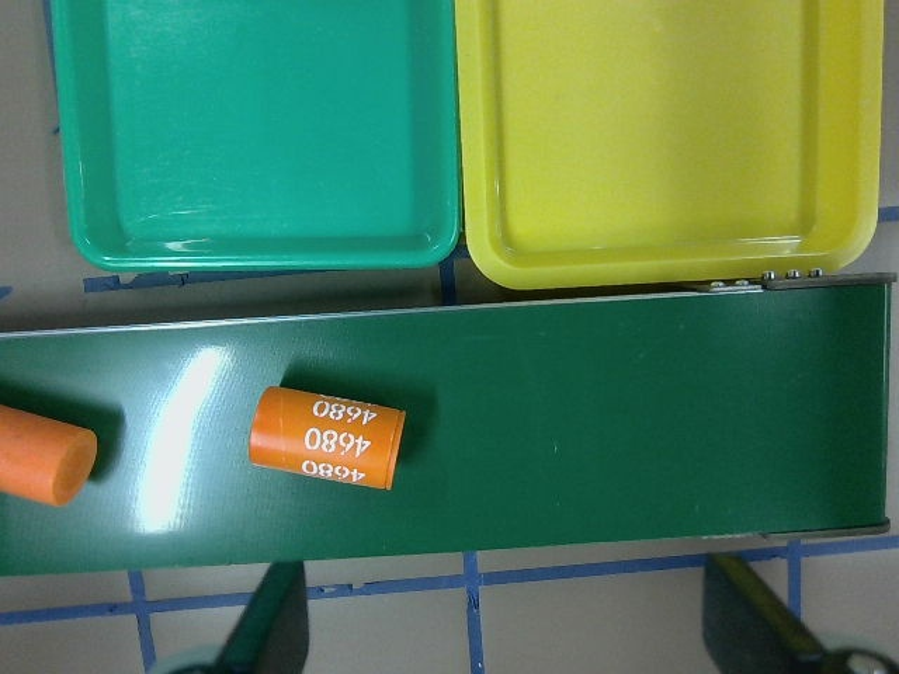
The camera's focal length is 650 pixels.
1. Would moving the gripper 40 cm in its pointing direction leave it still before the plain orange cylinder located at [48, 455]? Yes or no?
No.
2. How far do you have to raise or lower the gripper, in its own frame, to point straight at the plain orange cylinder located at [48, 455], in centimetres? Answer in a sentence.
In the end effector's frame, the vertical correction needed to align with the plain orange cylinder located at [48, 455] is 3.3 cm down.
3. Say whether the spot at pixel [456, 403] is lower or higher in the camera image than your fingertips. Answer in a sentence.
The spot at pixel [456, 403] is higher in the camera image.
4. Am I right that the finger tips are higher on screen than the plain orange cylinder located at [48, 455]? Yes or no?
No.
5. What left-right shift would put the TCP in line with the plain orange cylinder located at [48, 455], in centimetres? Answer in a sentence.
I need to move sideways to line up with the plain orange cylinder located at [48, 455], and the move is 24.2 cm to the left.
